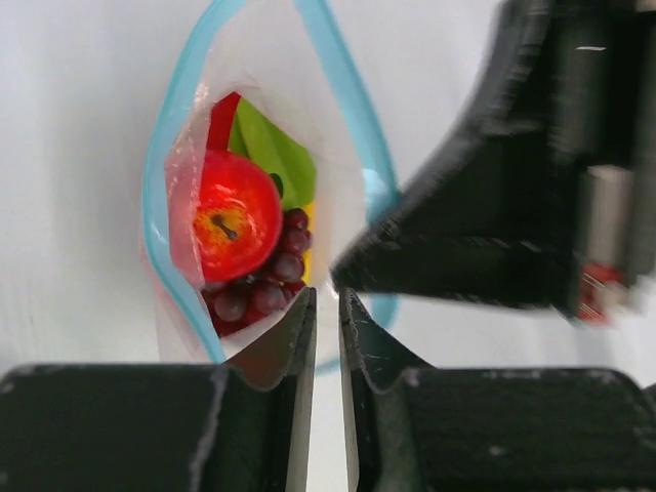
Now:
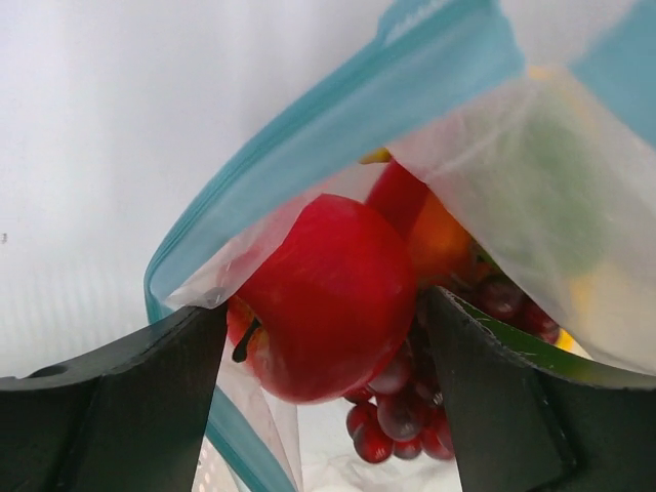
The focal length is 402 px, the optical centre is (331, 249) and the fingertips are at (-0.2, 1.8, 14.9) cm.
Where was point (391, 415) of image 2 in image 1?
[224, 303]
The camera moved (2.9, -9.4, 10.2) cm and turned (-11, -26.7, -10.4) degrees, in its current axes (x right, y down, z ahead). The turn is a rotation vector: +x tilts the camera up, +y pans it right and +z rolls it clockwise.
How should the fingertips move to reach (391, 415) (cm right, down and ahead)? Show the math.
Same point in image 1: (224, 303)
Lens distortion: small
With the camera's turn undone = (224, 303) rotated by (11, 26.7, 10.4) degrees = (414, 222)
Shift in y = 222 - 415 = -193 px
Pixels from centre = 222 - 249 = -27 px
Depth = (focal length · move down - pixels from centre · move ahead) / shift = (402 · (-9.4) - (-27) · 10.2) / (-193) = (-3778.8 - (-275.4)) / (-193) = -3503.4 / (-193) = 18.2 cm
Right of the camera = (x - centre x) · depth / focal length = (391 - 331) · 18.2 / 402 = 2.7 cm
Down from the camera = (y - centre y) · depth / focal length = (415 - 249) · 18.2 / 402 = 7.5 cm
From the fingertips = (right, down, depth) - fingertips = (2.7, 7.5, 18.2) - (-0.2, 1.8, 14.9) = (2.9, 5.7, 3.3) cm
If I closed now, would that point be between the fingertips? no
